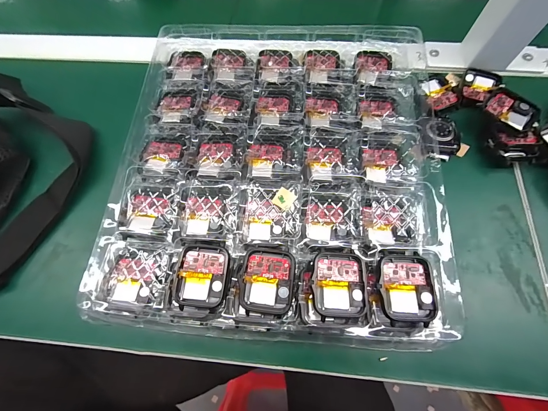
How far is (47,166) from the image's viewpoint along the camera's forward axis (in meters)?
0.274

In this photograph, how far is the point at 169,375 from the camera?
1.037ft

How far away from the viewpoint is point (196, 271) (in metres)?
0.196

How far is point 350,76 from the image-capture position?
0.881ft

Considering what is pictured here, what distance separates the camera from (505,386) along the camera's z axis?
7.31 inches

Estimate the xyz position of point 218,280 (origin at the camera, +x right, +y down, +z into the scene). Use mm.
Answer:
(-40, 54, 192)

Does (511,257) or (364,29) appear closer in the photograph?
(511,257)

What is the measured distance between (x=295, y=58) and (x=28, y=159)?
0.947 feet

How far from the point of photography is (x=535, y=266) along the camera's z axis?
0.216 metres

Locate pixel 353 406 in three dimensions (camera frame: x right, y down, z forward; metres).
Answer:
(0.102, 0.259, 0.343)

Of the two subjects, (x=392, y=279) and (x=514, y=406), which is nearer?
(x=392, y=279)

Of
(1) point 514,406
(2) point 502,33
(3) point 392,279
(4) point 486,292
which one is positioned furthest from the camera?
(1) point 514,406

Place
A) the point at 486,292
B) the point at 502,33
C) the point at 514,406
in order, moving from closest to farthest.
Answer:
the point at 486,292
the point at 502,33
the point at 514,406

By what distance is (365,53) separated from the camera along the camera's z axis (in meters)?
0.269

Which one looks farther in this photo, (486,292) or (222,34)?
(222,34)

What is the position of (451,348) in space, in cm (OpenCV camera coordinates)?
(13.2, 10.7, 19.8)

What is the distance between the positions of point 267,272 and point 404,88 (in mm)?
210

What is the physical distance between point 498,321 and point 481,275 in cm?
3.4

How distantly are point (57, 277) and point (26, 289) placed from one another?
2.4 centimetres

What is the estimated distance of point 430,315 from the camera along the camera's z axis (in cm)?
18.0

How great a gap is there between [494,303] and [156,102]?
342 millimetres

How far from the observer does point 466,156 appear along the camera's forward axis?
0.829 feet

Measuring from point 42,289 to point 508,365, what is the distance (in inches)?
14.72
